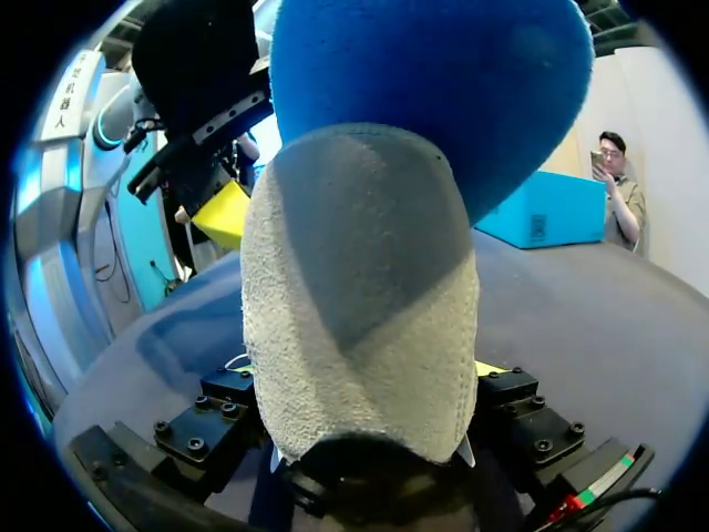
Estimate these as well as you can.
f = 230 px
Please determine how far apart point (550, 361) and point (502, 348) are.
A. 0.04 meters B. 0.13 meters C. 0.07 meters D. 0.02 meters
A
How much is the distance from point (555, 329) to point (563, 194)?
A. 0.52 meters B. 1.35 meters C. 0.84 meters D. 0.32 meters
D
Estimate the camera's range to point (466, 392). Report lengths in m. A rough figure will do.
0.05 meters
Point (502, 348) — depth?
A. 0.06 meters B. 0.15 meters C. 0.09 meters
B
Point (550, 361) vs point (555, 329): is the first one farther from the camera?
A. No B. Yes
A
